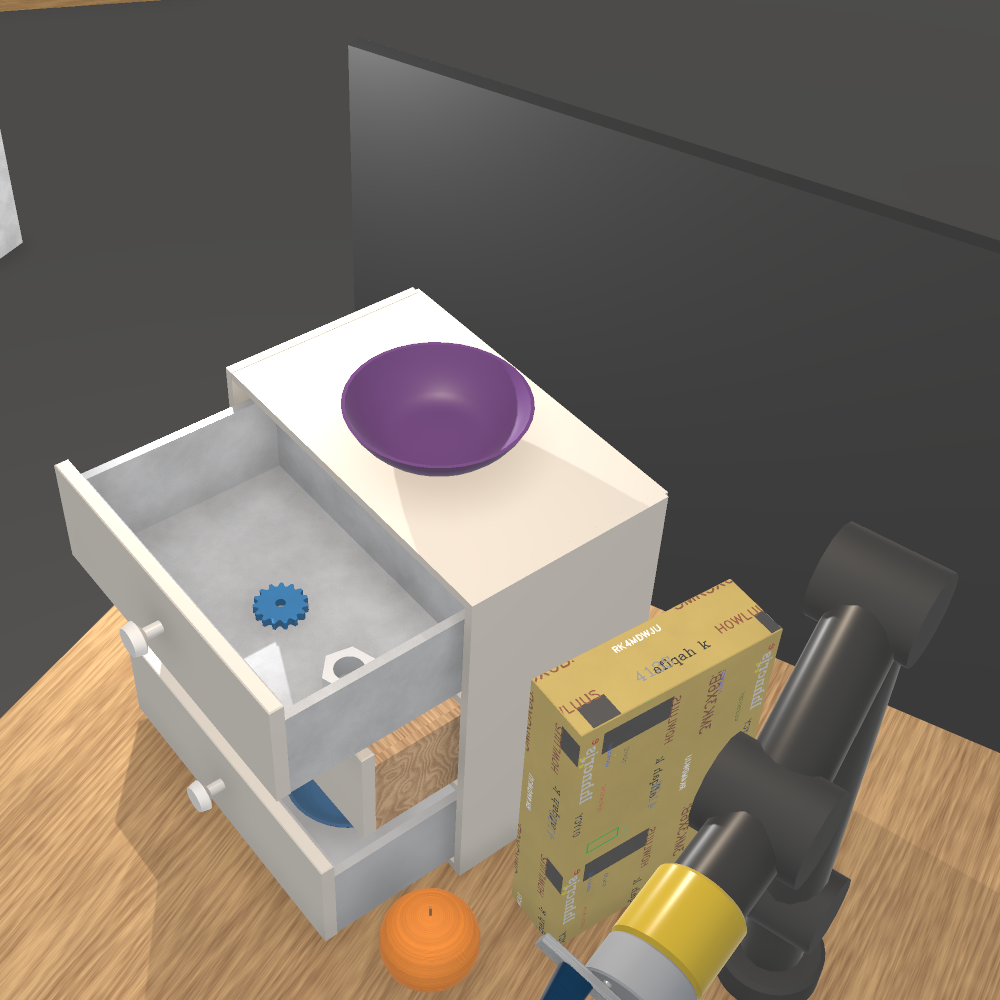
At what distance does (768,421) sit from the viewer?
162.9 centimetres

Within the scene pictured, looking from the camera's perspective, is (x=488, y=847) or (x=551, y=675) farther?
(x=488, y=847)

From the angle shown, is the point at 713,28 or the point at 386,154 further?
the point at 713,28

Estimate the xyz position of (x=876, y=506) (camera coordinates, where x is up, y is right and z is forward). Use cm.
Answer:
(-0.7, 38.9, 162.7)

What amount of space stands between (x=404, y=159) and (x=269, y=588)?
0.58 metres

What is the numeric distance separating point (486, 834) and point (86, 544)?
1.373ft

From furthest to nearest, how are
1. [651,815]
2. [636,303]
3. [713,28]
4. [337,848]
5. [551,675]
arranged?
1. [713,28]
2. [636,303]
3. [337,848]
4. [651,815]
5. [551,675]

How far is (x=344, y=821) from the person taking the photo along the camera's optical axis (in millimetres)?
1380

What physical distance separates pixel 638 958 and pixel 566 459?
0.47 meters

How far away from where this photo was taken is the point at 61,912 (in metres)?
1.33

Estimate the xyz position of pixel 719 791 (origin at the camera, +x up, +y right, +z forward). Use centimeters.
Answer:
(-17.3, 13.0, 93.4)

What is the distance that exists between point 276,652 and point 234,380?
9.23 inches

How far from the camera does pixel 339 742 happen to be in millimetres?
1146

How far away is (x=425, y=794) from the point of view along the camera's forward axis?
1.27m

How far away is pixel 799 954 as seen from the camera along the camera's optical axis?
4.166 feet

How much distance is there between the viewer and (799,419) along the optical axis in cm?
160.8

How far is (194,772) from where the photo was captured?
141.3 centimetres
